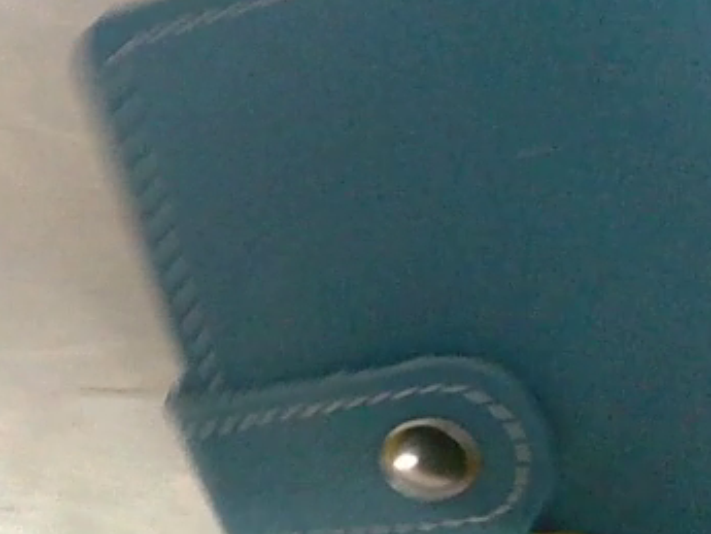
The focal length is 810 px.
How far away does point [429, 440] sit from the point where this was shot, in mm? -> 87
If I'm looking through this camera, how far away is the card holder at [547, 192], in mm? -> 81
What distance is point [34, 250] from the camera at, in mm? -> 111
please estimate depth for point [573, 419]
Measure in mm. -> 85
